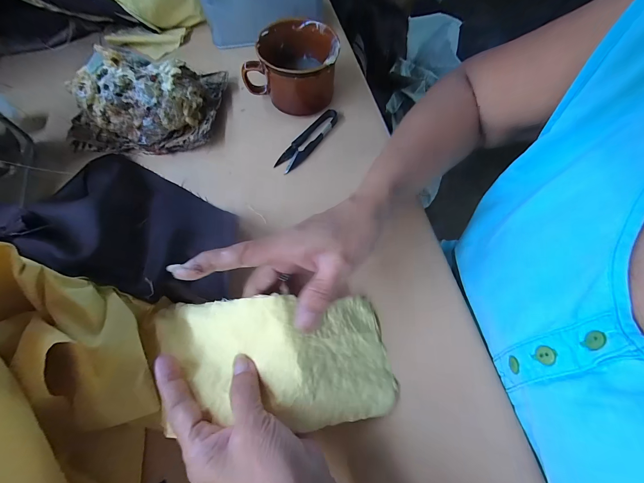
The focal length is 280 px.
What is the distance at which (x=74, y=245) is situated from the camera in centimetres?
21.8

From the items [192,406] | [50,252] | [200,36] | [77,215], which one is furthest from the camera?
[200,36]

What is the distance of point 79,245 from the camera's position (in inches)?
8.64

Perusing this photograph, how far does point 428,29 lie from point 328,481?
3.385ft

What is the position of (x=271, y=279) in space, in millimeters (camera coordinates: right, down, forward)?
(-37, 28, 204)

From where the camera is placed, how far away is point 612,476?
0.148 metres

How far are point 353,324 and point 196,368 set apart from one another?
0.399 feet

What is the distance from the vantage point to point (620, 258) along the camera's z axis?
163 mm

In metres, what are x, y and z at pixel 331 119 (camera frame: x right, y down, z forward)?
(0.012, -0.144, 0.327)

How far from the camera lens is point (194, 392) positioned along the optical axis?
0.616 ft

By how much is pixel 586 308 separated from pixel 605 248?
0.038 m

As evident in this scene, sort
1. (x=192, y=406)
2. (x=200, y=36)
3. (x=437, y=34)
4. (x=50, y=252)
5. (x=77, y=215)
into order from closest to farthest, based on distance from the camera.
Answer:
1. (x=192, y=406)
2. (x=50, y=252)
3. (x=77, y=215)
4. (x=200, y=36)
5. (x=437, y=34)

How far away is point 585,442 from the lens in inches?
6.21

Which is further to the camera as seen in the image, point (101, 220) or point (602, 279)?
point (101, 220)

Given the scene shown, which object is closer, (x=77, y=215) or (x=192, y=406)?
(x=192, y=406)

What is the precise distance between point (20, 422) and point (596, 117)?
388mm

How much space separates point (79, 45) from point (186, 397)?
49.9 centimetres

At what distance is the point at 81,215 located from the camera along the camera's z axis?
9.24 inches

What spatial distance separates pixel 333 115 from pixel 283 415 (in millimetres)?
302

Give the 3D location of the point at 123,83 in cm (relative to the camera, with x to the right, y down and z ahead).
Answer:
(-19.5, -15.5, 27.3)

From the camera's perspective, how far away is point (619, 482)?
0.477ft

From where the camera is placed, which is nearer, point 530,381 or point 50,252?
point 530,381

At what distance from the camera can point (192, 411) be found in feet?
0.573
